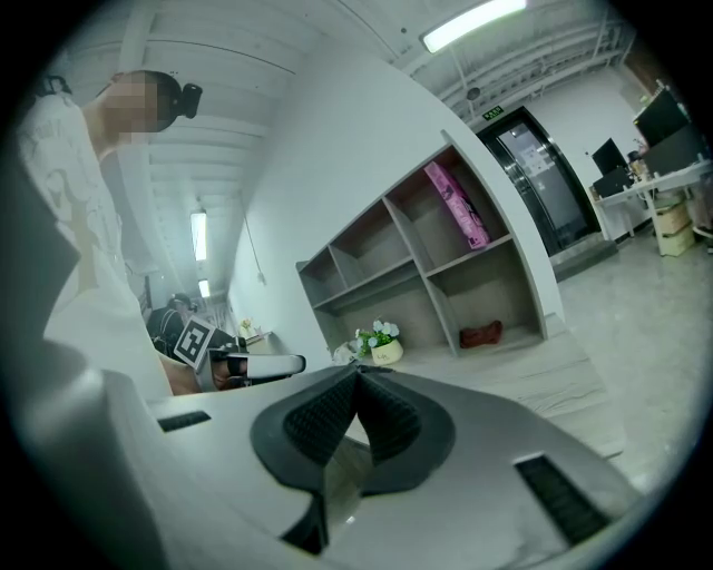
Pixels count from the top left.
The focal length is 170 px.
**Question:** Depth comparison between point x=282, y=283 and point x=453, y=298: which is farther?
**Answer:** point x=282, y=283

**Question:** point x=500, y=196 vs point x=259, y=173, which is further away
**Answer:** point x=259, y=173

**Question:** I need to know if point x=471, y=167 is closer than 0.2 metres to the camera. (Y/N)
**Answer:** N

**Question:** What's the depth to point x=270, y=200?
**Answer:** about 1.280 metres

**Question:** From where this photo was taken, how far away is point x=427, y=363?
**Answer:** about 0.504 metres

